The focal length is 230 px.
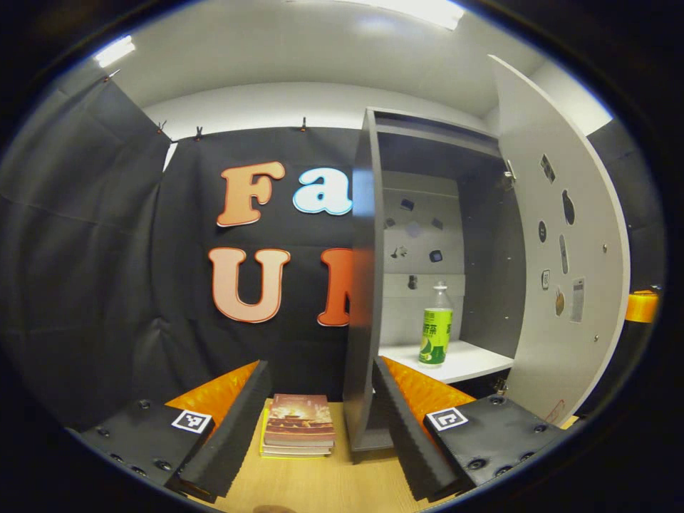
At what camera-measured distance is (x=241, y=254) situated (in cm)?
75.9

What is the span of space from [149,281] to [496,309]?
1167 mm

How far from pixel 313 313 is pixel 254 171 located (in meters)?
0.688

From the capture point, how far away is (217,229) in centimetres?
78.4

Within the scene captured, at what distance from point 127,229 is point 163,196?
0.248m

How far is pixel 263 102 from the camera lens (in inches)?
47.85

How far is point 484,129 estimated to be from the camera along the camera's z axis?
148.1 cm

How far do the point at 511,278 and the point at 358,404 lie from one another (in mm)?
470

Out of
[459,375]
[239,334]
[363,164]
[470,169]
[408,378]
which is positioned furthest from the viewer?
[239,334]

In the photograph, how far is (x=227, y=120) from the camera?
120.4cm

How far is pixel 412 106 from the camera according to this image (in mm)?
1390

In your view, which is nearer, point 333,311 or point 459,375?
point 459,375

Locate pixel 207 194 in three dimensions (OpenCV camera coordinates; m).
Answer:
(-0.552, -0.300, 0.796)

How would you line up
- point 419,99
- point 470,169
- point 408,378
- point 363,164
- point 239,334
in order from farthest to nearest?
1. point 419,99
2. point 239,334
3. point 470,169
4. point 363,164
5. point 408,378

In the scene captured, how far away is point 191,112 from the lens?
115.7 cm

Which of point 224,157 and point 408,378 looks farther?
point 224,157

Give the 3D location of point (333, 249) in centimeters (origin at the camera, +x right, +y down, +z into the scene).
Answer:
(-2.7, -2.6, 76.6)

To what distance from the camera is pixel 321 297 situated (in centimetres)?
75.3

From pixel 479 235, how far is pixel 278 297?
0.695 meters

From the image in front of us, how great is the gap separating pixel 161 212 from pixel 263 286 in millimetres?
570

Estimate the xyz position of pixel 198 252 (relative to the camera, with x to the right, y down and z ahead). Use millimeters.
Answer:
(-567, -19, 775)

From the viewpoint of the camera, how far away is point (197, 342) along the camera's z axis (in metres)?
0.746

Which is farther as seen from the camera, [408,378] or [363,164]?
[363,164]
